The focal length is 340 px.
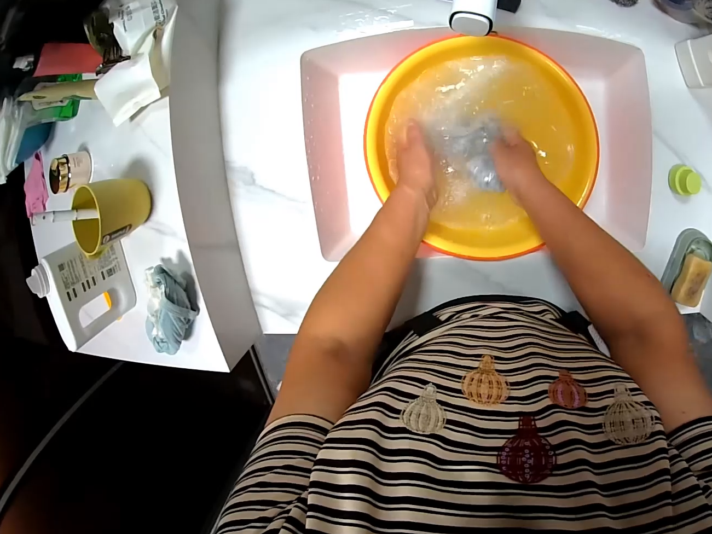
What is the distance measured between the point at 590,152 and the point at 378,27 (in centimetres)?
35.0

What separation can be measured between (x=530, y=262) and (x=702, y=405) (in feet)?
1.070

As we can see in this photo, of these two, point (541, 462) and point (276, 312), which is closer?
point (541, 462)

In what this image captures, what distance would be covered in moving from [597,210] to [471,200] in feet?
0.791

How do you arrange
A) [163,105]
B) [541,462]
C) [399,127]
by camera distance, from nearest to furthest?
[541,462] < [163,105] < [399,127]

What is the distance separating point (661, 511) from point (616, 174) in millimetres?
510

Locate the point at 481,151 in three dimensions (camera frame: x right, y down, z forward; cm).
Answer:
(17.1, -16.8, 43.6)

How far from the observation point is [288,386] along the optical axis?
28.9 cm

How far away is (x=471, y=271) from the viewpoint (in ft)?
1.501

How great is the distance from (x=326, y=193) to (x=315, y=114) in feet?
0.412

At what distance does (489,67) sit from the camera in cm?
39.8

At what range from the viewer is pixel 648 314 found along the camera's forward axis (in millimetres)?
220

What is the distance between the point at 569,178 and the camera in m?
0.406

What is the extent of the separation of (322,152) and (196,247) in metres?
0.235

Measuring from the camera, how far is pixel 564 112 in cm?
38.3

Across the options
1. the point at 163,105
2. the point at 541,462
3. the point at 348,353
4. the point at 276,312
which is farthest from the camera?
the point at 276,312

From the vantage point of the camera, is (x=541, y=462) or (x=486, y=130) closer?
(x=541, y=462)

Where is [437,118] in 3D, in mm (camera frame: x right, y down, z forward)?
(109, -219, 449)

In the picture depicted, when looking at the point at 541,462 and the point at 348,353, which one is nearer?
the point at 541,462

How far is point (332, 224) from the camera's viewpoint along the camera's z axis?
529 mm

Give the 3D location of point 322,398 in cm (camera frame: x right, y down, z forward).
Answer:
(-3.1, 10.6, 26.2)

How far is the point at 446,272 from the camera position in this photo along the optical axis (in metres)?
0.468

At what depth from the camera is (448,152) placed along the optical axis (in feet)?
1.490
